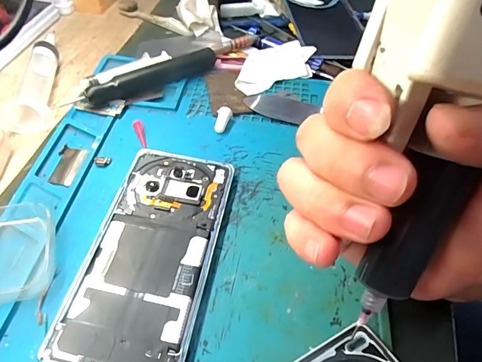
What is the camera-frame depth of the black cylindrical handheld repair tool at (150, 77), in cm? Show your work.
Opposite edges: (85, 99), (216, 57)
Actual size across the view ~ 12.2 cm
Size in the image = sqrt((216 - 85)**2 + (99 - 57)**2) = 138 px
Focal length ~ 360 px
Distance = focal length * actual size / size in the image = 360 * 12.2 / 138 = 31.8 cm
